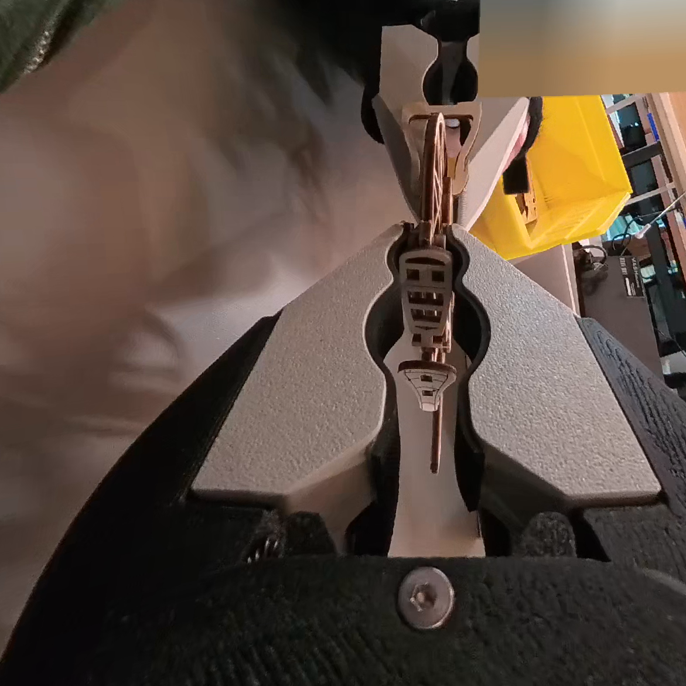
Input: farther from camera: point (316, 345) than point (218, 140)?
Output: No
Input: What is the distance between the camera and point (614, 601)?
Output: 5.0 centimeters
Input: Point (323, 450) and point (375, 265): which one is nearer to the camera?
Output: Point (323, 450)
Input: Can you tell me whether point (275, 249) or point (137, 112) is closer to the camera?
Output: Point (137, 112)
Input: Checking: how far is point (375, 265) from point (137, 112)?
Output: 13.4 centimeters
